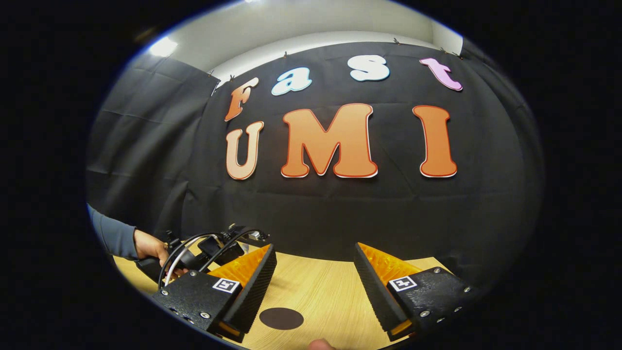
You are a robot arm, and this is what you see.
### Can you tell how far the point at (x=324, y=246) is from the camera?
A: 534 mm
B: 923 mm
A

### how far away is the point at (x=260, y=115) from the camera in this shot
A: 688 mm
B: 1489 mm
A

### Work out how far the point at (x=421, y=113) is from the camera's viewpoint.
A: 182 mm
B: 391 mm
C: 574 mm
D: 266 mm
B

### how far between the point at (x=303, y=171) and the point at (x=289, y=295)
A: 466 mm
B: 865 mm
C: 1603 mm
A

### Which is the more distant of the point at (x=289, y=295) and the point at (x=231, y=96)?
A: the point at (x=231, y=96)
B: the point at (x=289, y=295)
A

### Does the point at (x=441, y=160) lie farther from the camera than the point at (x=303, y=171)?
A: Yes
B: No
B

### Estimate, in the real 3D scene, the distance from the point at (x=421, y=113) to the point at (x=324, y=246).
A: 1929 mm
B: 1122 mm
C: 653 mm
C

